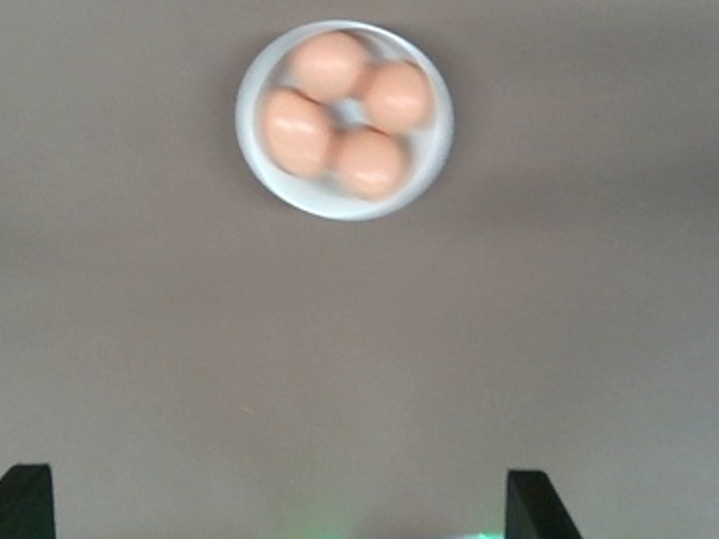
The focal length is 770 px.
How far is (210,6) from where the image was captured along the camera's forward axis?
1.487 feet

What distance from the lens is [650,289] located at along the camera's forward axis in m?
0.561

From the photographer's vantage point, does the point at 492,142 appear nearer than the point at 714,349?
Yes

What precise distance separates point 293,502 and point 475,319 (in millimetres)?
223

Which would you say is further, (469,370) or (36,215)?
(469,370)

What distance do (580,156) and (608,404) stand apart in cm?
21.1

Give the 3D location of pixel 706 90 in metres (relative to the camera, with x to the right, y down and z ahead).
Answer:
(0.222, -0.115, 0.490)

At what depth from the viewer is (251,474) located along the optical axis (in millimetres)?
633

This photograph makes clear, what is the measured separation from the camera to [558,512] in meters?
0.134

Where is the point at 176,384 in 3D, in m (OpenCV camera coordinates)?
(-0.139, 0.086, 0.587)

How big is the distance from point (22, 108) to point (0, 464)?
30.2 centimetres

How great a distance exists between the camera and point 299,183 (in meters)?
0.475

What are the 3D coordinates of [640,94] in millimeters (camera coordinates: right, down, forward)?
(180, -113, 490)

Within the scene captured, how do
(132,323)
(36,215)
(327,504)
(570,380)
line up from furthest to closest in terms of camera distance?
(327,504)
(570,380)
(132,323)
(36,215)

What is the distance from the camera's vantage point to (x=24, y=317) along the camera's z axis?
55.4 centimetres

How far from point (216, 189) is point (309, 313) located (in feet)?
0.376

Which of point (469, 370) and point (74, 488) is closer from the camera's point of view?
point (469, 370)

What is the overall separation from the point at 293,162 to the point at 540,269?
0.200 m

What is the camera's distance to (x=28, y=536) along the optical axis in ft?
0.461

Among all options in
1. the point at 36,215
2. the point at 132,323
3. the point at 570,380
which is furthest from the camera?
the point at 570,380

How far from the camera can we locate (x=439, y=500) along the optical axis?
65.3 centimetres

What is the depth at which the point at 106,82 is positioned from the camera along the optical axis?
0.474 meters

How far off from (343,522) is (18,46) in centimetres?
44.8
